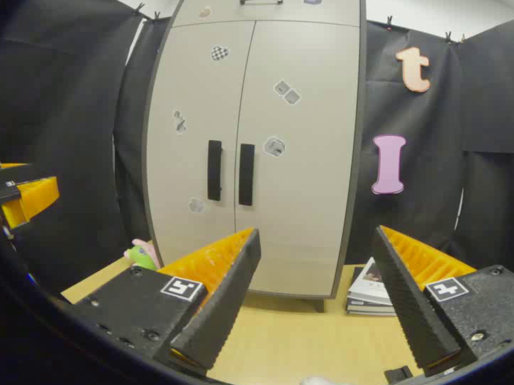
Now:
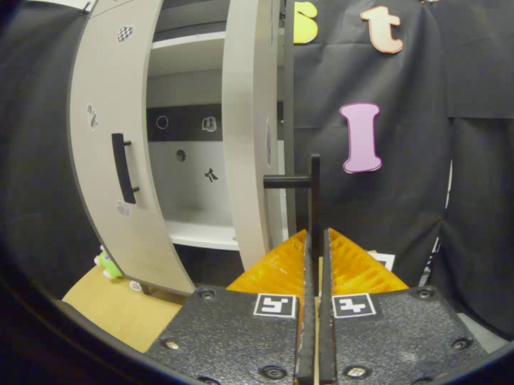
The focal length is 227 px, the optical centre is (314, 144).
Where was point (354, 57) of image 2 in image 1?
[387, 94]
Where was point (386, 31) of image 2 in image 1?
[416, 71]
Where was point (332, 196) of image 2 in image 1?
[361, 212]
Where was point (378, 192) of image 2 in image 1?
[397, 213]
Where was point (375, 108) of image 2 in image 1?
[402, 140]
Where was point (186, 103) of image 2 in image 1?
hidden
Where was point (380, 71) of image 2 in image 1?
[408, 108]
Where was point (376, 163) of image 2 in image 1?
[399, 187]
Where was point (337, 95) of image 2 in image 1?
[371, 127]
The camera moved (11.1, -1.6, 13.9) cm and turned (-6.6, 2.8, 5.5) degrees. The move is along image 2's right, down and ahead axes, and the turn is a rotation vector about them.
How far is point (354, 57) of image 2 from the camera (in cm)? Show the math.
In image 1: (387, 94)
Lens distortion: too large to triangulate
Estimated depth ~ 87.4 cm
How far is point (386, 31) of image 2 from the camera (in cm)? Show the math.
In image 1: (416, 71)
Lens distortion: too large to triangulate
Estimated depth ~ 87.5 cm
